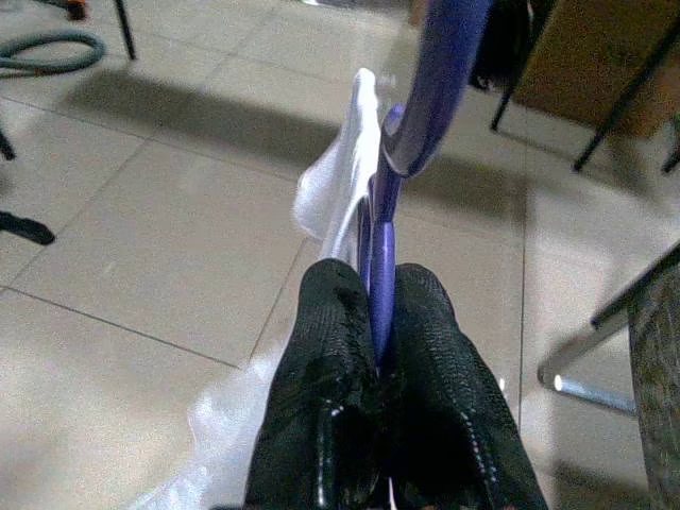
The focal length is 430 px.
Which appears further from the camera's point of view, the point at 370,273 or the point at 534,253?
the point at 534,253

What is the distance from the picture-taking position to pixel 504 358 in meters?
0.905

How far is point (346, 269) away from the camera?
0.268 feet

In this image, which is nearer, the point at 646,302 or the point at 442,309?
the point at 442,309

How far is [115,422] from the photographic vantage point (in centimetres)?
75.9

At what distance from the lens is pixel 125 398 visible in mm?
785

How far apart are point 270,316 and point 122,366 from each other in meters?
0.293

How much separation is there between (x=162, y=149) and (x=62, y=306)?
1.669ft

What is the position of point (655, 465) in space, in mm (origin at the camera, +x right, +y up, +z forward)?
(377, -256, 521)

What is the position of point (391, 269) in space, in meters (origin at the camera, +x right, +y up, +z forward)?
(0.009, -0.003, 0.077)

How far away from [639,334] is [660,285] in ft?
0.245

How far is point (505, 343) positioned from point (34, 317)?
3.191ft

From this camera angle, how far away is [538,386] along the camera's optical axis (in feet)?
2.870

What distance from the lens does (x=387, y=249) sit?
0.079m

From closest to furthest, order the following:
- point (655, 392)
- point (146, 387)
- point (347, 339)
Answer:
point (347, 339)
point (655, 392)
point (146, 387)

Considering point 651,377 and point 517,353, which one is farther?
point 517,353

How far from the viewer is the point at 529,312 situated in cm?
97.6

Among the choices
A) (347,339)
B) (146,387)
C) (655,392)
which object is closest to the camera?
(347,339)

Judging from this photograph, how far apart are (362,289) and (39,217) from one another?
1.187 metres

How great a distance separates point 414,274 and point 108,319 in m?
0.943

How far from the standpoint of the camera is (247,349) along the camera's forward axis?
86.3cm

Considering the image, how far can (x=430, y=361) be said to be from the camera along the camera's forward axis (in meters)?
0.062

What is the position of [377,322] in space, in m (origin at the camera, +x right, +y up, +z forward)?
(0.006, -0.012, 0.072)
